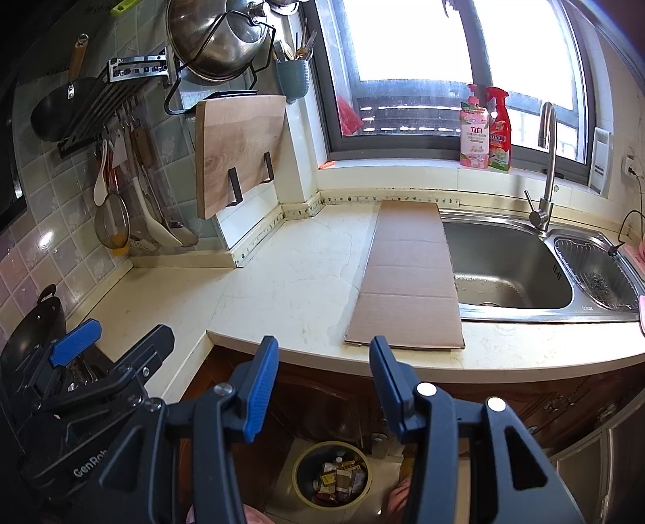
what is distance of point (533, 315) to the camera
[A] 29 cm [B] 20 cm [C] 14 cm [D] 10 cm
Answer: A
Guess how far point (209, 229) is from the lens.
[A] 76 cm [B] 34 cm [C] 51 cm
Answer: C
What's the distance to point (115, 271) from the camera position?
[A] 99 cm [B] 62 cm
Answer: B
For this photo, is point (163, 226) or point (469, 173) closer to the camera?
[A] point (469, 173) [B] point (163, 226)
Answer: B
